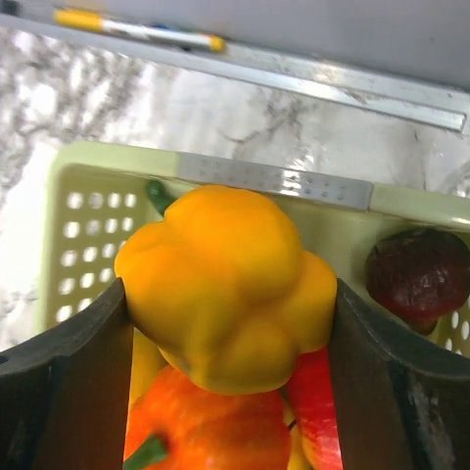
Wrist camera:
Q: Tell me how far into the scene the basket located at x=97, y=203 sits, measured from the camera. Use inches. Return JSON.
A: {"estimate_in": 8.1}
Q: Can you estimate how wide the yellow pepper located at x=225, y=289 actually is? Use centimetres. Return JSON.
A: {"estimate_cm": 5.7}
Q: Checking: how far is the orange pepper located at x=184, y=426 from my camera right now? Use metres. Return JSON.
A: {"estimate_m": 0.145}
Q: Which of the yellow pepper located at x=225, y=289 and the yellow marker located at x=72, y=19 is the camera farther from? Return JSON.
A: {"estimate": "yellow marker"}
